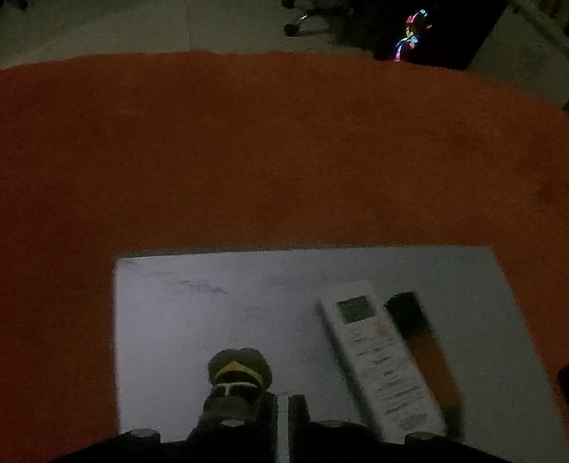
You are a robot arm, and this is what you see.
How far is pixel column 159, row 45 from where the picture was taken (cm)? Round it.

144

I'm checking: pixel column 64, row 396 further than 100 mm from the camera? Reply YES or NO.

YES.

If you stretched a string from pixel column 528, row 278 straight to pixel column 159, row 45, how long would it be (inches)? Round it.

59

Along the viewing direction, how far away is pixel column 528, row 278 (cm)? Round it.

42

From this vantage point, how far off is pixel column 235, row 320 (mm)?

281

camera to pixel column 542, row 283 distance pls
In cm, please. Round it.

42

